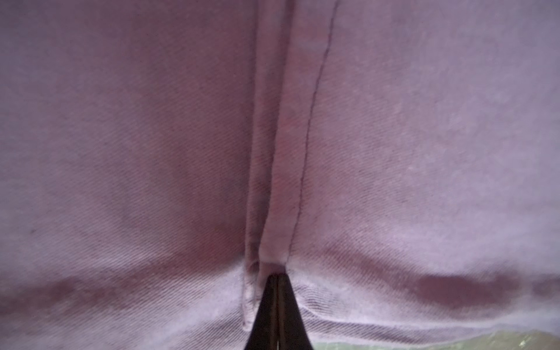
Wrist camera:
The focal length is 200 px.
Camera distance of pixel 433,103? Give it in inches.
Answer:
3.0 in
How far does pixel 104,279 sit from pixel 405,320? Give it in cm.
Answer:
15.2 cm
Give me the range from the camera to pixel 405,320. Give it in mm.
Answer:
108 mm
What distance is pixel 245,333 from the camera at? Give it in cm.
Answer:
11.0 cm
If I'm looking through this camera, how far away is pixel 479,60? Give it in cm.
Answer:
7.2 cm
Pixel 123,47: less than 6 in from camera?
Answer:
yes
